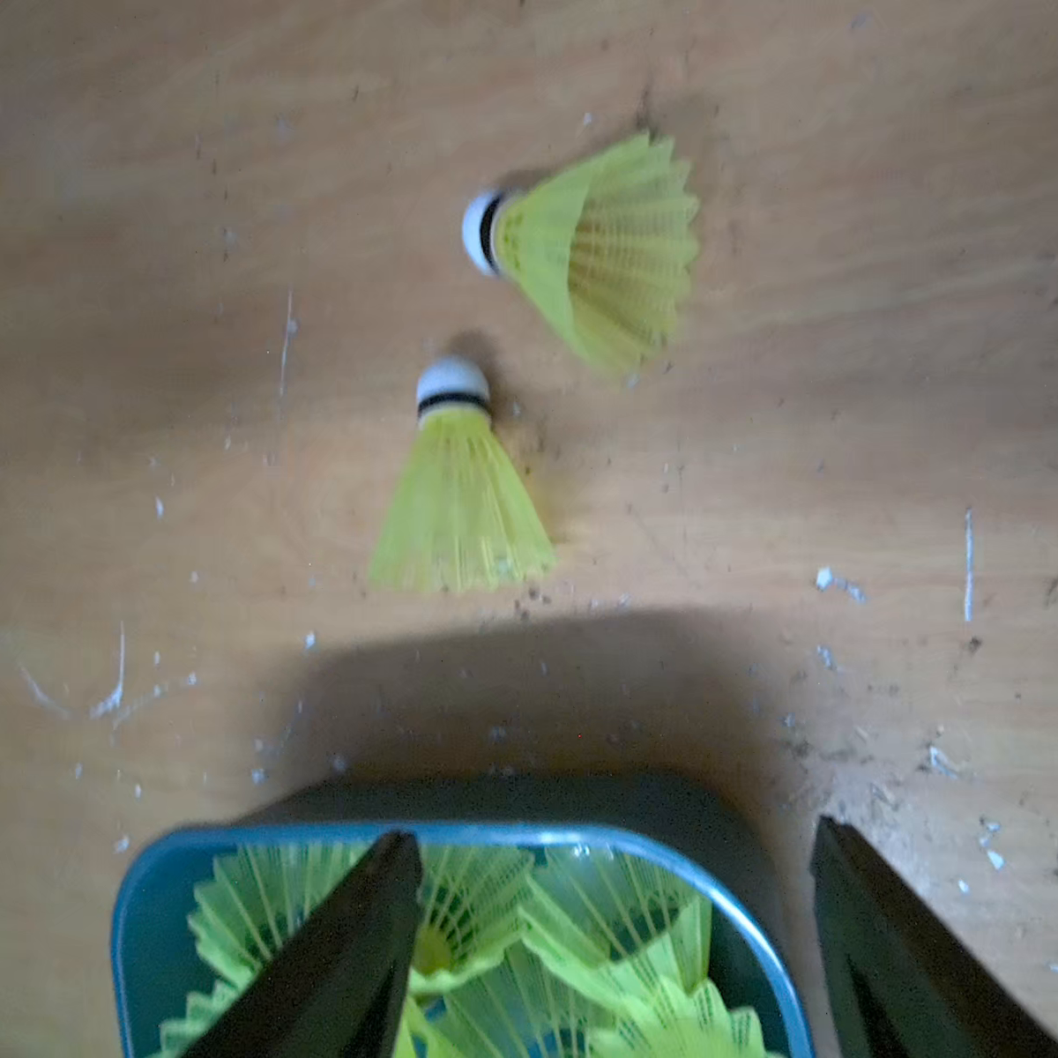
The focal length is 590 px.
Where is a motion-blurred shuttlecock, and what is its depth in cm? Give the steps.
Pixel: (617, 920)
Edge pixels: (527, 904), (707, 959)
Span in the image = √((707 − 527)² + (959 − 904)²) = 188 px
True span ≈ 5.6 cm
Distance from the camera = focal length × true span / span in the image = 590 × 5.6 / 188 = 17.6 cm
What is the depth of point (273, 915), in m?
0.21
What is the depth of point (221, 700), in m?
0.28
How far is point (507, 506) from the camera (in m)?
0.21
